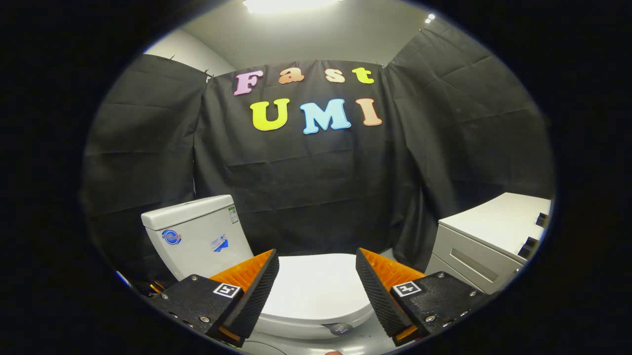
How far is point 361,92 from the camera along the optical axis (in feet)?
4.234

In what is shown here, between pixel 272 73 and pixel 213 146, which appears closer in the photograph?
pixel 213 146

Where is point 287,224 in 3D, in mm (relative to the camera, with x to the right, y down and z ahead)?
(-252, 348, 1175)

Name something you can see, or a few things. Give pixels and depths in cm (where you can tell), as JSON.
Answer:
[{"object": "white cabinet", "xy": [489, 241]}, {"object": "white ceramic cistern", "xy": [195, 236], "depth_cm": 33.3}, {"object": "closed white plastic toilet lid", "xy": [316, 289]}]

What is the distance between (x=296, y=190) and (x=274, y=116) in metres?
0.733

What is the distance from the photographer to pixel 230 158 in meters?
1.097

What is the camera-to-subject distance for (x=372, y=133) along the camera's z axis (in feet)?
4.093

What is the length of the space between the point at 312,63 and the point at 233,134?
122.5 cm

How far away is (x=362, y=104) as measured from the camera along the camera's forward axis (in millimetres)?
1265

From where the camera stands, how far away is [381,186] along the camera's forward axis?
49.00 inches

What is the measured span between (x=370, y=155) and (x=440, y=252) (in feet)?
3.356

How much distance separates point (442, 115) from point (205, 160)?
1.756 m

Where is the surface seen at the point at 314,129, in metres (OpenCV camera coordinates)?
(-0.049, -0.497, 1.229)

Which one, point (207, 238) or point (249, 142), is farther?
point (249, 142)

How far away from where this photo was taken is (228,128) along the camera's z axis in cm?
109.7

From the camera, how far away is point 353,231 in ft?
4.034

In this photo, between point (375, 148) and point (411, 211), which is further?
point (375, 148)

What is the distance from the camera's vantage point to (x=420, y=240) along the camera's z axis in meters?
0.900
